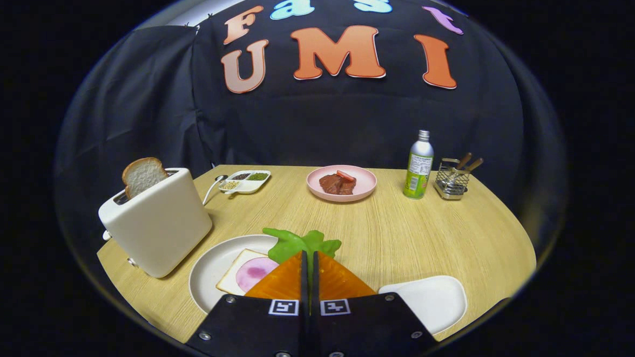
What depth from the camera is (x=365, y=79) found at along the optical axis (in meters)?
0.576

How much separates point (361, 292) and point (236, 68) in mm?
1066

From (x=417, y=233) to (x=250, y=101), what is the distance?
92.3 cm

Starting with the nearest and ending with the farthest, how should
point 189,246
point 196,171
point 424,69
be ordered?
point 189,246 < point 424,69 < point 196,171

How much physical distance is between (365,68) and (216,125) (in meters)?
0.902

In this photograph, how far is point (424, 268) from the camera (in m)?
0.224

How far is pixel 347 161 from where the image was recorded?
30.92 inches

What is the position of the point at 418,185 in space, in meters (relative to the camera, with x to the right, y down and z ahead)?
(0.268, 0.021, 0.418)

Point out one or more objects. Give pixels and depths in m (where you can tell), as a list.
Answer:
- pink ham round (249, 274): 0.206 m
- floppy green leafy greens (301, 241)
- round wooden table (392, 232): 0.330 m
- empty white tray (433, 300)
- round white plate (205, 274): 0.205 m
- white toaster (157, 222)

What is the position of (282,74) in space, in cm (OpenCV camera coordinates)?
(-15.0, -53.6, 65.4)

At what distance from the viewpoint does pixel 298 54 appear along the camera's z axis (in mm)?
581

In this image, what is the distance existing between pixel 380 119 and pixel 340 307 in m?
0.724

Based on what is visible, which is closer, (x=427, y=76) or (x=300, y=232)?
(x=300, y=232)

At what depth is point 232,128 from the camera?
902 mm

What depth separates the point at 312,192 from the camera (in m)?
0.487

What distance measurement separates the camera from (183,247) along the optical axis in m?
0.241

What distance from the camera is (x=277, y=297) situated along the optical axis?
2.82 inches

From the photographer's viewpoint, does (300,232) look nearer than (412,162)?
Yes
